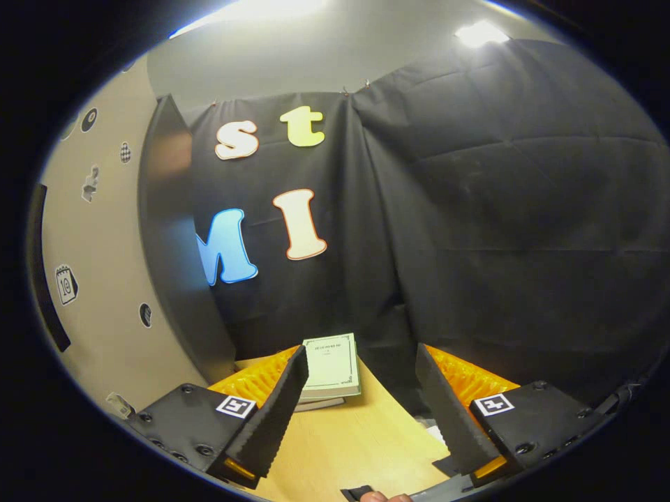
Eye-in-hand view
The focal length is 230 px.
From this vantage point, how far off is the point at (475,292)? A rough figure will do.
Maybe 59 cm.
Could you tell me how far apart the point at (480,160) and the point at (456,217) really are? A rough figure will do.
Around 23 cm.
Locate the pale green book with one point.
(330,366)
